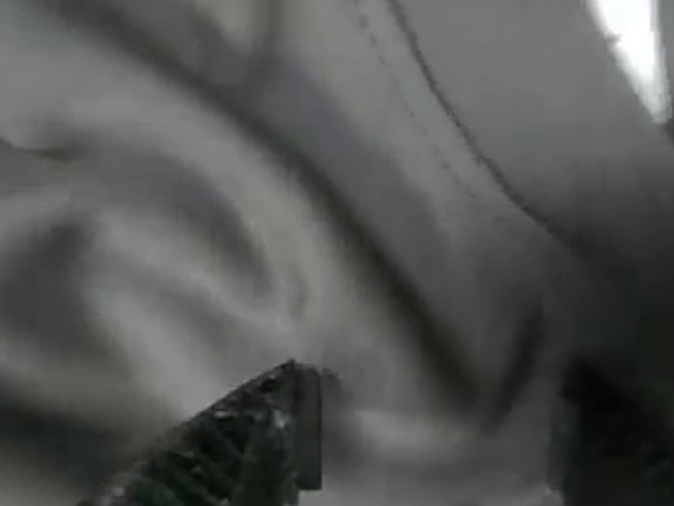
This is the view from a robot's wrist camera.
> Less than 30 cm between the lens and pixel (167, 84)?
yes
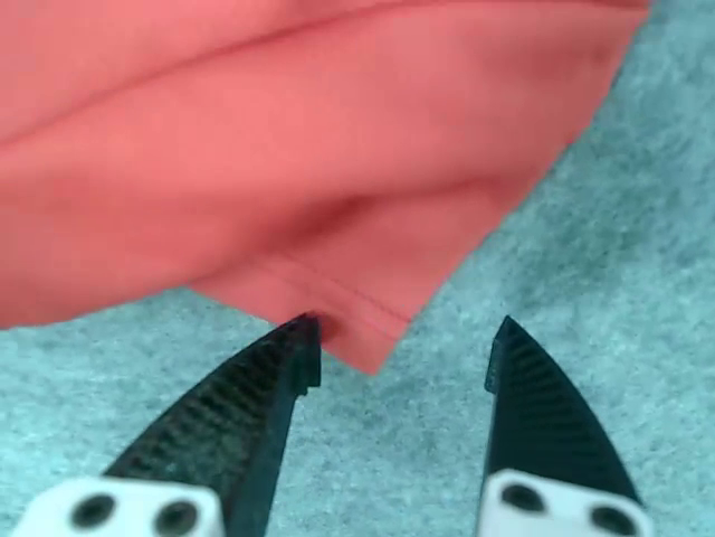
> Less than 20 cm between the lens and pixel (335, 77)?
yes
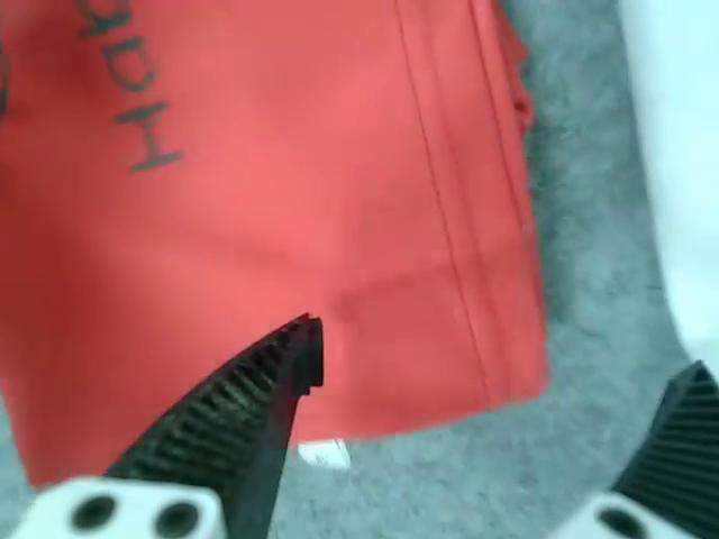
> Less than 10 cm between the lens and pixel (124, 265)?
no
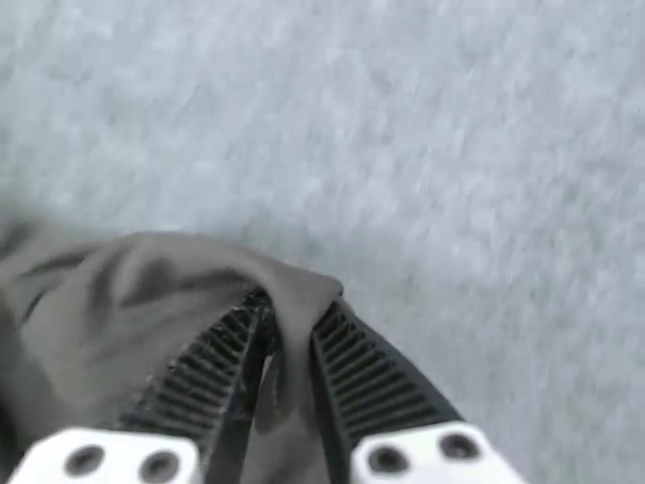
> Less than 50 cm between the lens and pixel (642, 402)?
yes
